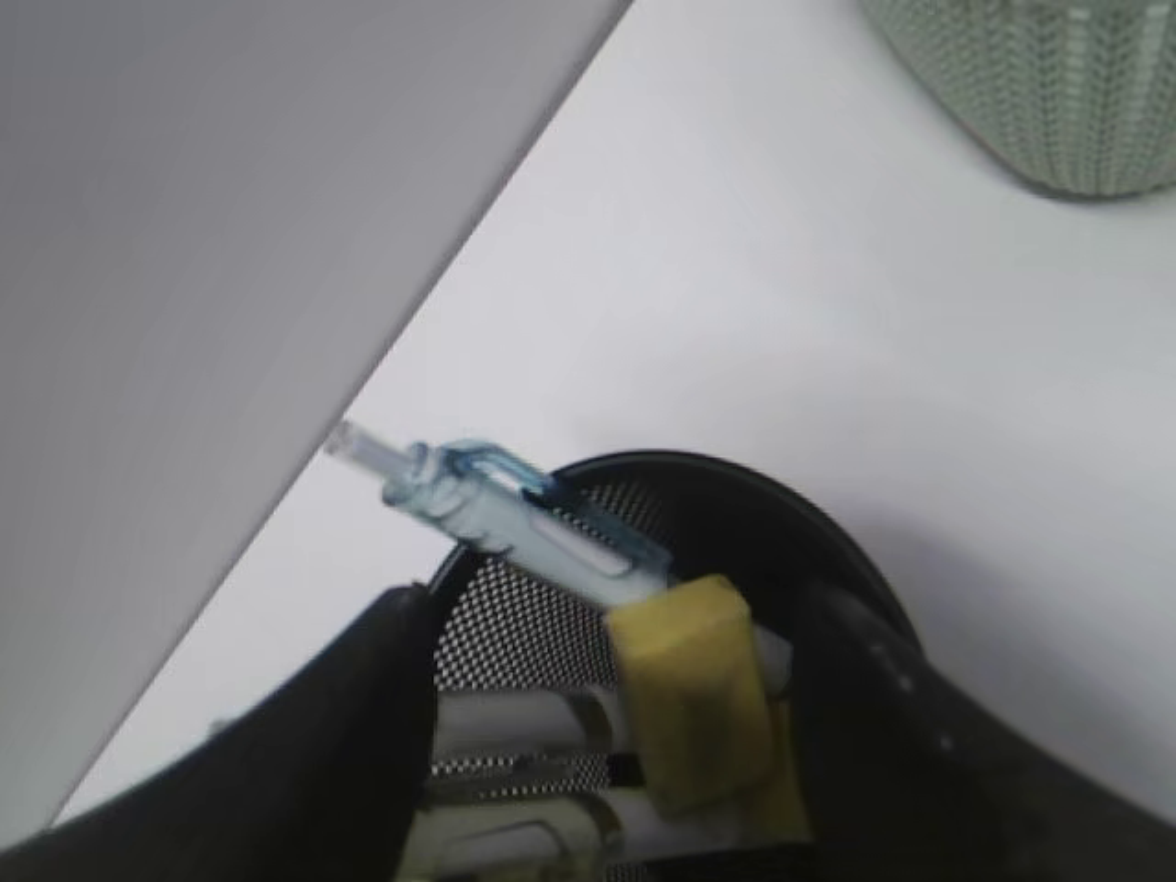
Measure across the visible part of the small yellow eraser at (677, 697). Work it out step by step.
Physical span ≈ 2.0 cm
Opposite edges: (626, 710), (759, 679)
Span in the image = √((759 − 626)² + (710 − 679)²) = 137 px
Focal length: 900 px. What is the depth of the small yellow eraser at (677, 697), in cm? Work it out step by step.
Distance = focal length × physical span / span in the image = 900 × 2.0 / 137 = 13.1 cm
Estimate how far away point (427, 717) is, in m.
0.116
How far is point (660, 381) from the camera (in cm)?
25.3
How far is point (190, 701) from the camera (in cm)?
27.5
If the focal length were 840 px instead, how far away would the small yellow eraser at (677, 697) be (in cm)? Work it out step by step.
Distance = focal length × physical span / span in the image = 840 × 2.0 / 137 = 12.3 cm
